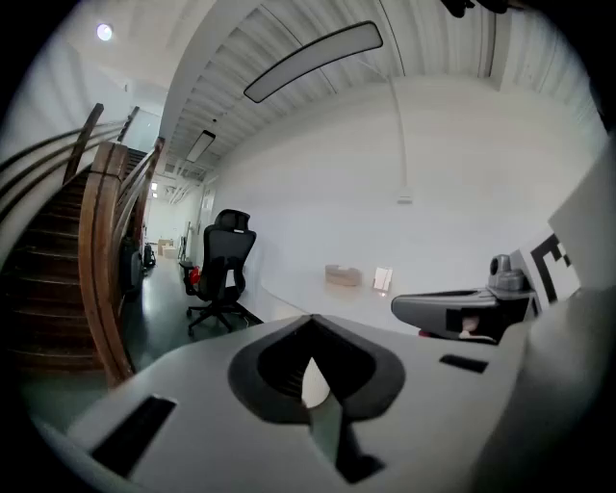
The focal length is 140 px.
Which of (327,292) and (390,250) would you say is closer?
(390,250)

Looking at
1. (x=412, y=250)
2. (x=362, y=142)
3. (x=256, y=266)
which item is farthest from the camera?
(x=256, y=266)

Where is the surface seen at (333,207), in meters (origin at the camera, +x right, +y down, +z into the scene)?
(0.174, -0.283, 1.021)

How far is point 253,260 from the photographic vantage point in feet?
4.99

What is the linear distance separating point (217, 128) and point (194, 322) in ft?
8.97

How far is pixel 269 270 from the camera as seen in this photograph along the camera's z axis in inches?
53.68

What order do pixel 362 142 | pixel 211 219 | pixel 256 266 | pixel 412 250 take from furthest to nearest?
1. pixel 211 219
2. pixel 256 266
3. pixel 362 142
4. pixel 412 250

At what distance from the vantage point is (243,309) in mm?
1579

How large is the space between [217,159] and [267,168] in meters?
2.31

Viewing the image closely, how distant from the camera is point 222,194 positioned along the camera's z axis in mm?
2219

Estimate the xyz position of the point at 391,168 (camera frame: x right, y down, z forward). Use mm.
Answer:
(527, -508, 799)

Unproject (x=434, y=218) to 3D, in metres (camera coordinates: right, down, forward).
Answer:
(0.694, -0.158, 0.652)

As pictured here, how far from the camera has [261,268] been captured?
1.43m

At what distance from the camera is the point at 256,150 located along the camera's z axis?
1747 mm

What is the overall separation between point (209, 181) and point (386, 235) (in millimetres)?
3787

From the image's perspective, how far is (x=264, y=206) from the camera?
1480mm

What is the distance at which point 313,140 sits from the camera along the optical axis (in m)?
1.18

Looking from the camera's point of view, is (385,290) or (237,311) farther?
(237,311)

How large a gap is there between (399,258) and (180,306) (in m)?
2.30

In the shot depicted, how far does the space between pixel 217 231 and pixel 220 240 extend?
0.296 feet

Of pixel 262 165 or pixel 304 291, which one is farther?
pixel 262 165

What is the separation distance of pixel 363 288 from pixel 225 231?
43.54 inches

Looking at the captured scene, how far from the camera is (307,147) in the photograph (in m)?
1.21
